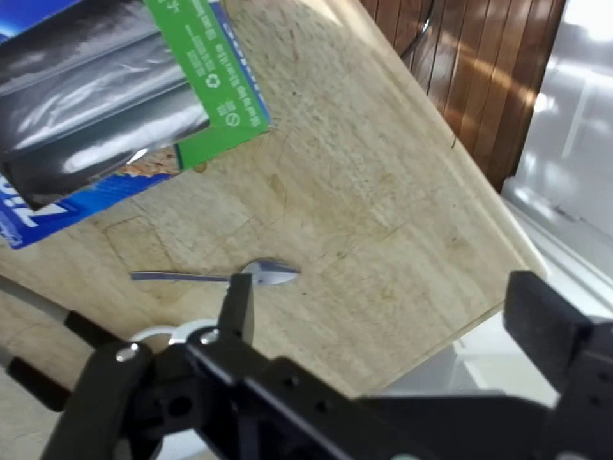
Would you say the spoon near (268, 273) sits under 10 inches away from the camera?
no
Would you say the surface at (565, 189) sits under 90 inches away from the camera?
yes
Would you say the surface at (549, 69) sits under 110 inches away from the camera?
yes
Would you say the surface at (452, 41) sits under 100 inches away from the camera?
yes
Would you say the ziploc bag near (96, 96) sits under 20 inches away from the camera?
yes
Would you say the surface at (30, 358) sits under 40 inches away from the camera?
yes
